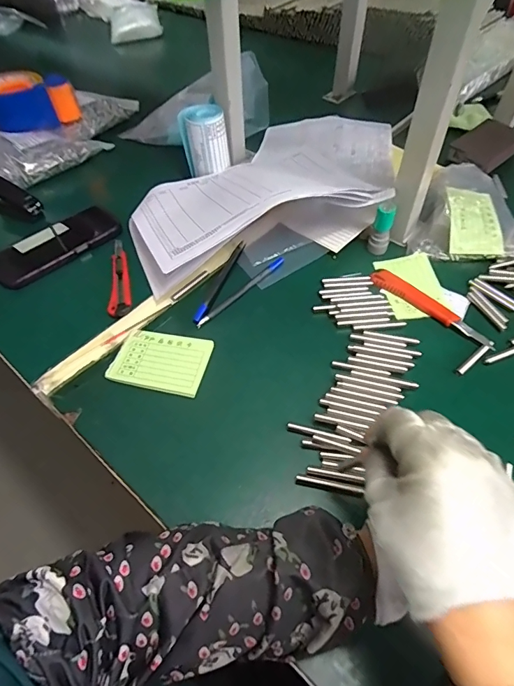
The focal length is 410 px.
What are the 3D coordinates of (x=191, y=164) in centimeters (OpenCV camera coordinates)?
(-10.0, -27.1, 62.6)

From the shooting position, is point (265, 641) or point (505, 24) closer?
point (265, 641)

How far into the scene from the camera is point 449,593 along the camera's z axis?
0.594 feet

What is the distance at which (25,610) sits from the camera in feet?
0.74

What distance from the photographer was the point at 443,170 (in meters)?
0.59

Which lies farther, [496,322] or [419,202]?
[419,202]

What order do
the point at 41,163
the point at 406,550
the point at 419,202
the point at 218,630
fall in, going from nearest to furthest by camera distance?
the point at 406,550 < the point at 218,630 < the point at 419,202 < the point at 41,163

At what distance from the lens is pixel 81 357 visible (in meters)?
0.44

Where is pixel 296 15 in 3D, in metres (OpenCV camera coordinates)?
(0.097, -0.808, 1.016)

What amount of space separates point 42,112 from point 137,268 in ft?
1.32

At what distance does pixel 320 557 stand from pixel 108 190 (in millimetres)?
713

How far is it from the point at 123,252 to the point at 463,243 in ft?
1.43

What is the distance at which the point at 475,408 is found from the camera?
390mm

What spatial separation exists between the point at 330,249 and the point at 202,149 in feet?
0.81

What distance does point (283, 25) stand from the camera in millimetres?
1061

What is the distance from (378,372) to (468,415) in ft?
0.30

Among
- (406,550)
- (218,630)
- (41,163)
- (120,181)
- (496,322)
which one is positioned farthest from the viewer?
(120,181)

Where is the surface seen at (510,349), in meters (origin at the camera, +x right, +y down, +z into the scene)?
(0.265, 0.007, 0.429)

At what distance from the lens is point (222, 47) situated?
1.777ft

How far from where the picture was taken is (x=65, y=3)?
4.540ft

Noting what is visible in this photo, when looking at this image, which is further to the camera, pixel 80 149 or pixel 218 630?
pixel 80 149

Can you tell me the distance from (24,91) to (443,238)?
69.7cm

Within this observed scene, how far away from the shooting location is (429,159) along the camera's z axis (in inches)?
17.83
